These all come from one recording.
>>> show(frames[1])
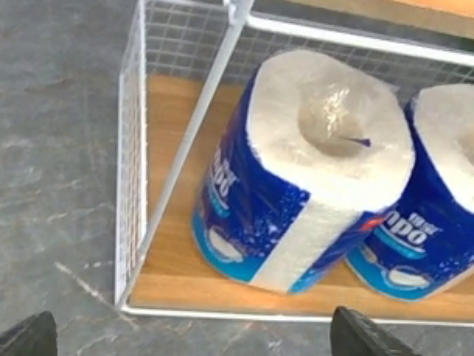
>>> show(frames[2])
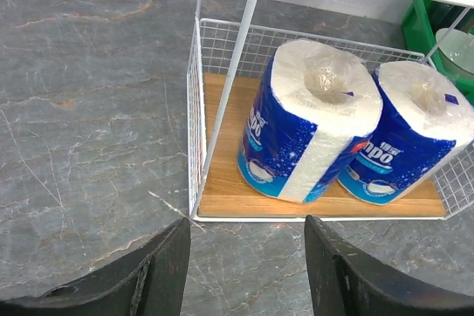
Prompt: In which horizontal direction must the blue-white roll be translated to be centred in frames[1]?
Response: Left

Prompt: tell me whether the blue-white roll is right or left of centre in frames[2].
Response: Right

